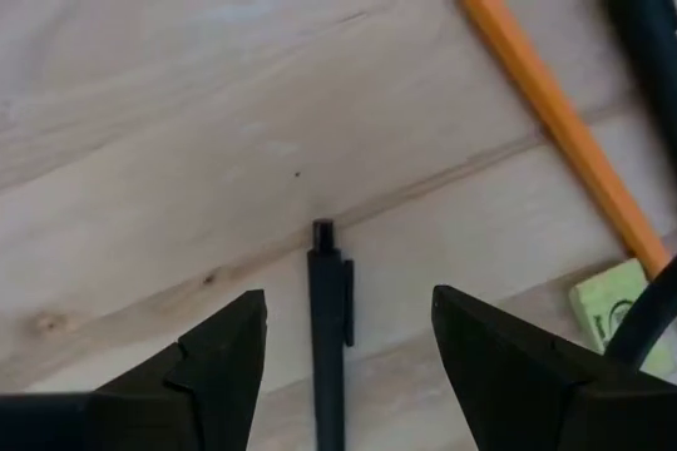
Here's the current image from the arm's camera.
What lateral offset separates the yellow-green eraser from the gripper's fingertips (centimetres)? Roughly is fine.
Approximately 8 centimeters to the right.
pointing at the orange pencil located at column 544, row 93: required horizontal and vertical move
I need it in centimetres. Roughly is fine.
5 centimeters to the right and 5 centimeters up should do it.
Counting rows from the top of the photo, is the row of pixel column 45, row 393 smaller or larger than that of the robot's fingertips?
The row number is larger for pixel column 45, row 393.
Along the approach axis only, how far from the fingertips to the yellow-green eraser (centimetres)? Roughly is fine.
Estimated 1 centimeter.
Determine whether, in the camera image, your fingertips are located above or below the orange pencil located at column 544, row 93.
In the camera image, the fingertips are below the orange pencil located at column 544, row 93.
